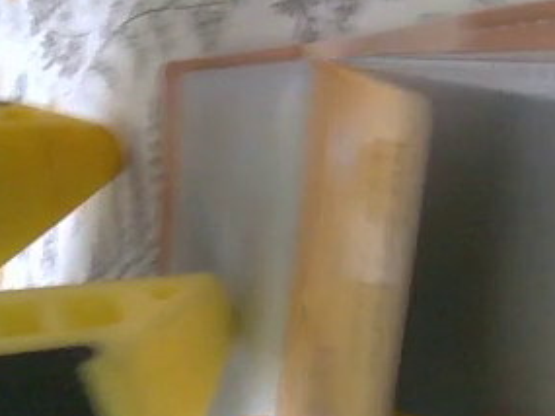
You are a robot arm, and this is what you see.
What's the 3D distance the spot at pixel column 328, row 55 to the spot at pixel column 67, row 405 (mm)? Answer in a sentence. They're about 71 millimetres apart.
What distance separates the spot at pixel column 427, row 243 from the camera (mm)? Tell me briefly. Close to 108 millimetres.
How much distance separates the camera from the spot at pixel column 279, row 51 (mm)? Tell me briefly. About 147 millimetres.
